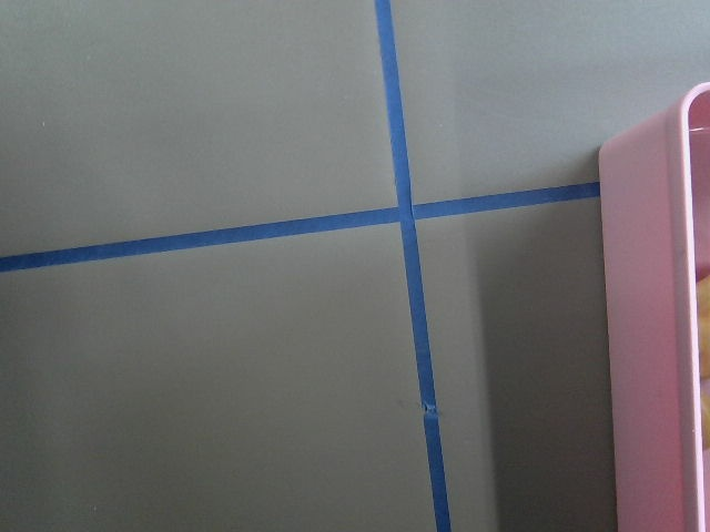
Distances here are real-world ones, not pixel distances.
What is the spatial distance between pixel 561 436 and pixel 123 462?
0.305 metres

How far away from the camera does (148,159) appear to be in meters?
0.340

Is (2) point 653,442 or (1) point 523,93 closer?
(2) point 653,442

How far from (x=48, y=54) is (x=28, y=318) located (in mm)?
175

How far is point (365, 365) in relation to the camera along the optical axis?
1.157 feet

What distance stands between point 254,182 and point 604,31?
0.811 feet

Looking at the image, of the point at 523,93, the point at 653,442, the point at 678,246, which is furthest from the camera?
the point at 523,93

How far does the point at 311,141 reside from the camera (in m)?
0.339

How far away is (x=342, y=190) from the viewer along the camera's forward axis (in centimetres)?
34.2

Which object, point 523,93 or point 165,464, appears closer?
point 523,93

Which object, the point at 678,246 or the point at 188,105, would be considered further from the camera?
the point at 188,105

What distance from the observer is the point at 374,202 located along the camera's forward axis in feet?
1.124

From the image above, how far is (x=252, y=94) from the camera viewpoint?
0.336 metres

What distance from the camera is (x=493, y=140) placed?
33.9 centimetres

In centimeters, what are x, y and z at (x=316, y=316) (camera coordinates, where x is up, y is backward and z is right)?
(-3.2, -35.0, -2.6)

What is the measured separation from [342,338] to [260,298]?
6.2cm

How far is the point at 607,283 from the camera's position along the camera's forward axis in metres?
0.343

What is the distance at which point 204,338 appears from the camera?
13.81 inches

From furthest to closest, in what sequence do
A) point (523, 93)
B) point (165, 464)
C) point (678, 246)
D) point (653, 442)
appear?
point (165, 464) → point (523, 93) → point (653, 442) → point (678, 246)

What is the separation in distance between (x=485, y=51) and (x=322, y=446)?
286 mm

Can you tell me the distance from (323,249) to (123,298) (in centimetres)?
13.9

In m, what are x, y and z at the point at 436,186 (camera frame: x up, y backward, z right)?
(0.055, -0.342, 0.054)

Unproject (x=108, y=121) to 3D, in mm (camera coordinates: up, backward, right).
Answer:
(97, -338, -162)
